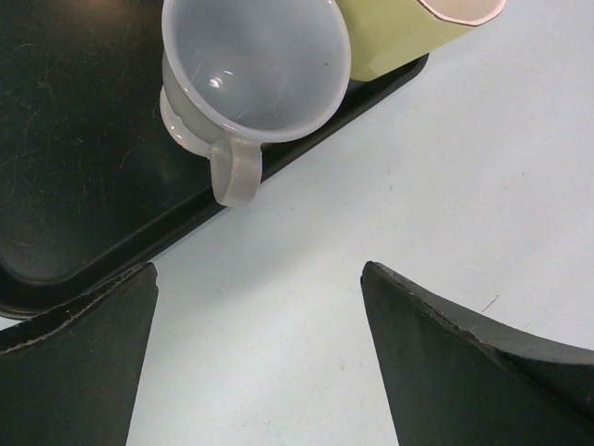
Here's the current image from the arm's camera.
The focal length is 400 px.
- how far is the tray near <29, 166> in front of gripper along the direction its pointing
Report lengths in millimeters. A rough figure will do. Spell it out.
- Eighty-one millimetres.
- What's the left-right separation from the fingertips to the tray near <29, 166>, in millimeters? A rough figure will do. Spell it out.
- Left one hundred twenty-seven millimetres.
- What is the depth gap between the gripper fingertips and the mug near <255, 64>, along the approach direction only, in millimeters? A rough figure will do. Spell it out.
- One hundred thirty-two millimetres.
